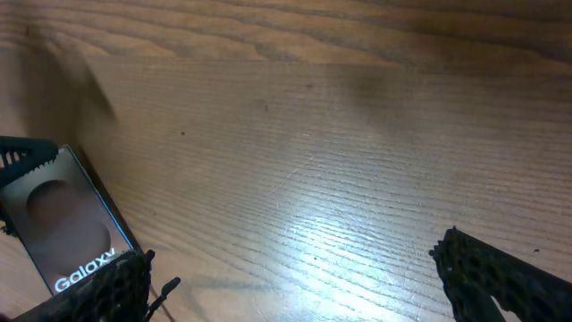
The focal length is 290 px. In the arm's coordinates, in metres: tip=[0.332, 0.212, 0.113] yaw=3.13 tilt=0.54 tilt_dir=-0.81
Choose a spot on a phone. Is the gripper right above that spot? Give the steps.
Phone: pixel (60, 210)
Where the gripper would land: (350, 201)
Gap right in the picture ≈ -0.299 m
Gap up in the picture ≈ -0.030 m
Picture right, in the arm's axes = (cos(yaw), sin(yaw)) = (cos(3.13), sin(3.13)) = (-1.000, 0.012)
Picture up, in the arm's axes = (-sin(yaw), cos(yaw)) = (-0.012, -1.000)
Move = gap right × picture right + gap up × picture up = -0.299 × (-1.000, 0.012) + (-0.030) × (-0.012, -1.000) = (0.299, 0.026) m
Target = tip + move = (0.332, 0.212) + (0.299, 0.026) = (0.631, 0.238) m
Distance to move = √(0.299² + 0.026²) = 0.300 m
Lined up (within 0.02 m)? 0.300 ≥ 0.02, so no
